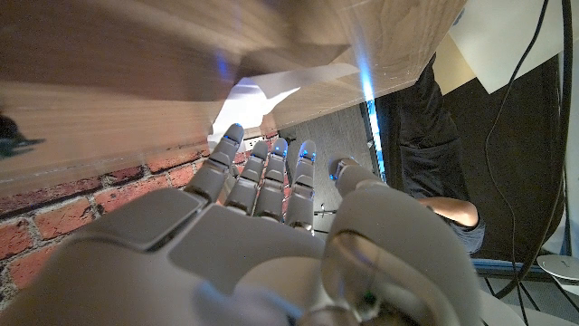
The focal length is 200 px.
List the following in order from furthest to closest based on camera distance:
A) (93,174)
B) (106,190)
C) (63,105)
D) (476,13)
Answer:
(476,13) > (106,190) > (93,174) > (63,105)

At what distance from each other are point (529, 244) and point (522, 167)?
594 millimetres

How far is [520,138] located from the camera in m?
1.458

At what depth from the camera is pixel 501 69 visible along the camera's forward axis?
1388 millimetres

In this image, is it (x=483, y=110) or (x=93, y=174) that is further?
(x=483, y=110)

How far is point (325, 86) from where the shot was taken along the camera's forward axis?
258mm

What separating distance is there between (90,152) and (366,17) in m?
0.307

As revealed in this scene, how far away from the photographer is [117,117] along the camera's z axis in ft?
0.481

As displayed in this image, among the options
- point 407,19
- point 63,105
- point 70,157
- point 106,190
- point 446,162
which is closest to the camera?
point 63,105

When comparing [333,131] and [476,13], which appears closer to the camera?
[476,13]

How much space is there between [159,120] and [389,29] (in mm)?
203

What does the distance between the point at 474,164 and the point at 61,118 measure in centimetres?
220.7

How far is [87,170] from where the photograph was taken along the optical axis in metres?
0.365

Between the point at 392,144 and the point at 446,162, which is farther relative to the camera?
the point at 392,144

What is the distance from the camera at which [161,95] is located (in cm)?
13.0

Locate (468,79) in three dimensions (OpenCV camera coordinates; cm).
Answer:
(131.7, -63.1, 151.4)

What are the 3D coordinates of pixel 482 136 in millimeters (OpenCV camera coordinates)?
(1469, -241, 1560)

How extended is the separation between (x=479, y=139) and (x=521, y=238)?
82.1 centimetres

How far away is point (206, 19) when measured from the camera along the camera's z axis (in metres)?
0.074

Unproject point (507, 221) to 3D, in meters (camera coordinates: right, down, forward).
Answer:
(1.734, 0.384, 1.623)

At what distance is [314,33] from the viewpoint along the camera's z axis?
10.9cm

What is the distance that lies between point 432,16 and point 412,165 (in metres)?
1.299

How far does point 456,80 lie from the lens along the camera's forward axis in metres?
1.554
